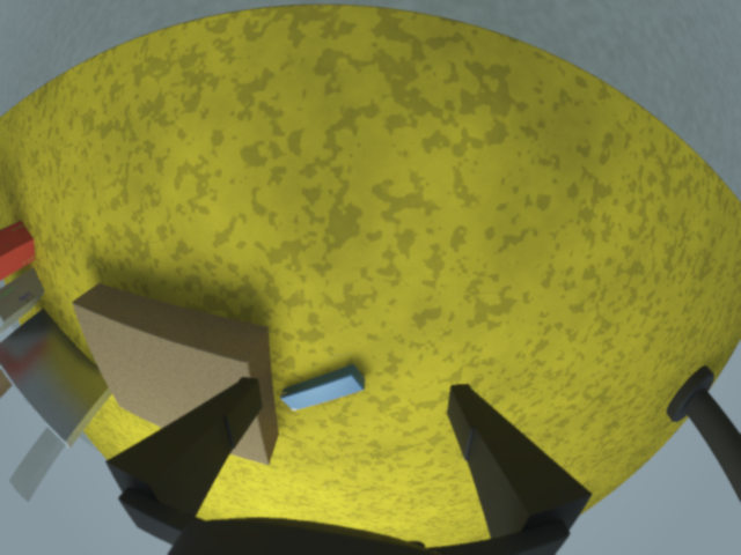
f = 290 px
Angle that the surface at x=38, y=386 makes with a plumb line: 0°
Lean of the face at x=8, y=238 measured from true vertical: 0°
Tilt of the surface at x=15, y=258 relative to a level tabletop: 90°
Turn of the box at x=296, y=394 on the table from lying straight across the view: 29°
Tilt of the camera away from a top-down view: 25°
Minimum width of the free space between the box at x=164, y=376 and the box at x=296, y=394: 0.8 centimetres
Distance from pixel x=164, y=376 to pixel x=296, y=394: 9.3 centimetres
